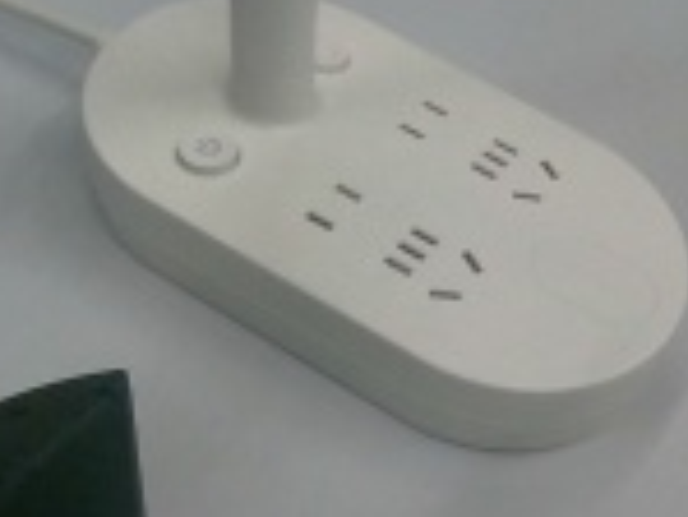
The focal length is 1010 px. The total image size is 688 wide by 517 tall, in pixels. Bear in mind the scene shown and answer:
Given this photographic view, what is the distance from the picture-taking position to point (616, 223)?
271 millimetres

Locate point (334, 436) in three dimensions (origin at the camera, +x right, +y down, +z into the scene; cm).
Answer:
(-0.2, 4.6, 26.0)

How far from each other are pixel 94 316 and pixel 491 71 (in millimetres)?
162

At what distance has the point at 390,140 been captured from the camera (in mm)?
286

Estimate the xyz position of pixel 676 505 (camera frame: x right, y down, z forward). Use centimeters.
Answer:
(8.8, 6.5, 25.1)

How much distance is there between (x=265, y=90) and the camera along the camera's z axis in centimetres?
27.8

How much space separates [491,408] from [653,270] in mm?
61

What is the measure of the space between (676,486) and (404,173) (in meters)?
0.11

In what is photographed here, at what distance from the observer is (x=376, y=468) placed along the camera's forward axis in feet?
0.83

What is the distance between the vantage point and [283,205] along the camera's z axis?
26.8 centimetres

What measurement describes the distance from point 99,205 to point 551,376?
13.6cm

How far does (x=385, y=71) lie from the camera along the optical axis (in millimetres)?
306

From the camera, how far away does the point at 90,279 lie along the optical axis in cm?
28.7

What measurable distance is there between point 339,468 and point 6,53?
17.7 centimetres

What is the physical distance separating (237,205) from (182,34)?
6.8 centimetres

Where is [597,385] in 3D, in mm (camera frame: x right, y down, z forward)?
(62, 31, 239)

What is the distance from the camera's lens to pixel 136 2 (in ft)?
1.19

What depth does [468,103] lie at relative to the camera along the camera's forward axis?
0.30 metres
